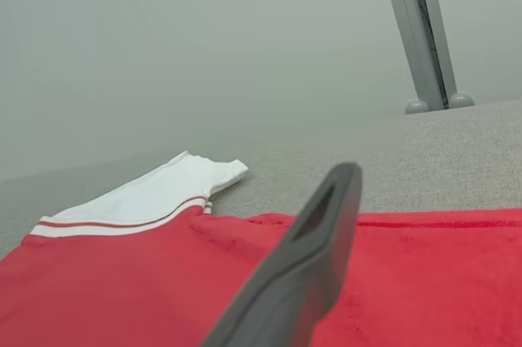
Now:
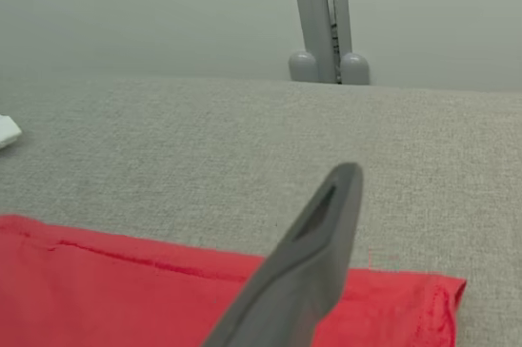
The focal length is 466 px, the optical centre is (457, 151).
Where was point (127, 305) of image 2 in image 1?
[361, 251]
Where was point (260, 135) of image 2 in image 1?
[416, 145]
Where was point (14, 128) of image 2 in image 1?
[243, 167]
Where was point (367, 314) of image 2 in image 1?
out of view
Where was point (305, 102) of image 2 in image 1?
[441, 119]
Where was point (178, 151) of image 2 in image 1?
[360, 164]
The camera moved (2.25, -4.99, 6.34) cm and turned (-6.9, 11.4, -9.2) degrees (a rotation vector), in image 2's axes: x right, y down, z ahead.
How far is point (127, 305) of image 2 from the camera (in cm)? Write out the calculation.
In image 1: (361, 251)
Lens distortion: too large to triangulate
Estimated depth ≈ 18.1 cm
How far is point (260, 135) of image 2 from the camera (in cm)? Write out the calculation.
In image 1: (416, 145)
Lens distortion: small
Corrected for the turn = (416, 145) rotated by (6.9, -11.4, 9.2) degrees = (325, 73)
Shift in x = 325 - 260 = 65 px
Pixels from centre = 325 - 457 = -132 px
Depth = (focal length · move right - pixels from centre · move ahead) / shift = (466 · 2.25 - (-132) · 6.34) / 65 = (1048.5 - (-836.88)) / 65 = 1885.38 / 65 = 29.0 cm
